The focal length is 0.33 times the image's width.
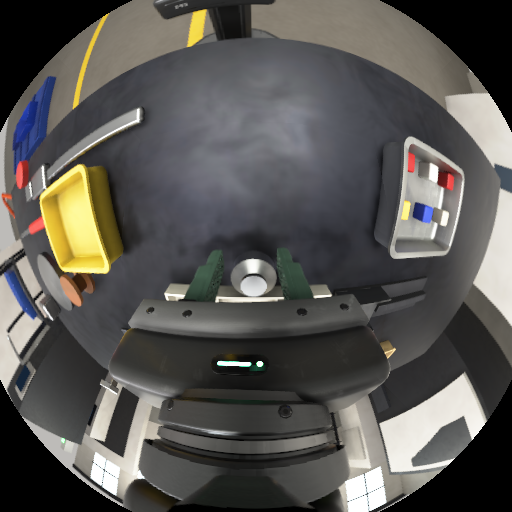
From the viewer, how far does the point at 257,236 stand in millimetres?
190

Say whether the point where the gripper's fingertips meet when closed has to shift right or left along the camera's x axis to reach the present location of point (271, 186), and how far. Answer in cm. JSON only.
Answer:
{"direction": "right", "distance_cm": 2.1}

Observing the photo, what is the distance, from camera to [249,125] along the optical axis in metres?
0.134

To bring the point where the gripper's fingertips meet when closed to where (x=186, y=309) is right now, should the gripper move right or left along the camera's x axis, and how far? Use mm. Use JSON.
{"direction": "left", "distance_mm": 26}

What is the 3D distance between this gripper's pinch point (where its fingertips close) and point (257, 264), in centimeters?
2.0

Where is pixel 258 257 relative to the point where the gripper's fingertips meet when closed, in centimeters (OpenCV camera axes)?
(0.8, 0.0, 2.2)

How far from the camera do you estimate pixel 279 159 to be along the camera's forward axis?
0.151m

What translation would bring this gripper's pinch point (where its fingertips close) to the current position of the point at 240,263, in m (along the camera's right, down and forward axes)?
(-0.011, 0.006, 0.019)

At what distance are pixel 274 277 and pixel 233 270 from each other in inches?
1.82

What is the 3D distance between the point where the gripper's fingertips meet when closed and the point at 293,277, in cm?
6.0

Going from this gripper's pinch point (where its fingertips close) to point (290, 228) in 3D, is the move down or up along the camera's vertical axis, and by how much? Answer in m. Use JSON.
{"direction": "up", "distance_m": 0.032}

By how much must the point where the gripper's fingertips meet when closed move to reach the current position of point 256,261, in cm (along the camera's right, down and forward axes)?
(0.6, 0.4, 1.7)

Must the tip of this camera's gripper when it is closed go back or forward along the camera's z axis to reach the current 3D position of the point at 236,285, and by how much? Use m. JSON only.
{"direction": "forward", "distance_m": 0.029}

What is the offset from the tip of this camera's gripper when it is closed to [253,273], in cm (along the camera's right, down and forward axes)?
(0.3, 1.6, 1.4)

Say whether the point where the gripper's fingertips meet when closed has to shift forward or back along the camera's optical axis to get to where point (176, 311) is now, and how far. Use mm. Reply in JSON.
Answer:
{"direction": "back", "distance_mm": 94}

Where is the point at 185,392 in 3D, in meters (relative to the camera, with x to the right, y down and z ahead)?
(-0.021, 0.041, 0.037)

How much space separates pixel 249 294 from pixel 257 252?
0.048 m

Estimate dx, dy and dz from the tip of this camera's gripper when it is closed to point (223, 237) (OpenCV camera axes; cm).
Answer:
(-3.1, -2.3, 2.7)

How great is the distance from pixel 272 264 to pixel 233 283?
50 millimetres

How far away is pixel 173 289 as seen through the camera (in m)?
0.210
